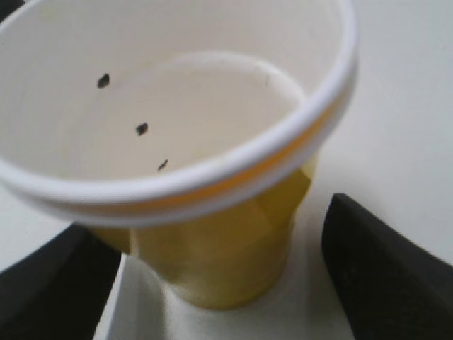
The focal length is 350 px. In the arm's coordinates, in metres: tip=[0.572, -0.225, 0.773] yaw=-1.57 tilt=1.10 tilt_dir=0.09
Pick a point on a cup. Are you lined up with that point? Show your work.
Cup: pixel (106, 118)
Going straight down, the gripper lands at: (224, 230)
Error right in the image ≈ -0.024 m
Error up in the image ≈ 0.011 m
Image right, in the arm's axes = (cos(yaw), sin(yaw)) = (cos(-1.57), sin(-1.57)) = (0.001, -1.000)
Image up, in the arm's axes = (-sin(yaw), cos(yaw)) = (1.000, 0.001)
Move = error right * image right + error up * image up = -0.024 * (0.001, -1.000) + 0.011 * (1.000, 0.001) = (0.011, 0.024) m
New position = tip + move = (0.572, -0.225) + (0.011, 0.024) = (0.583, -0.201) m
Length of the move = sqrt(0.011^2 + 0.024^2) = 0.026 m
Lined up (within 0.02 m)? 0.026 >= 0.02, so no
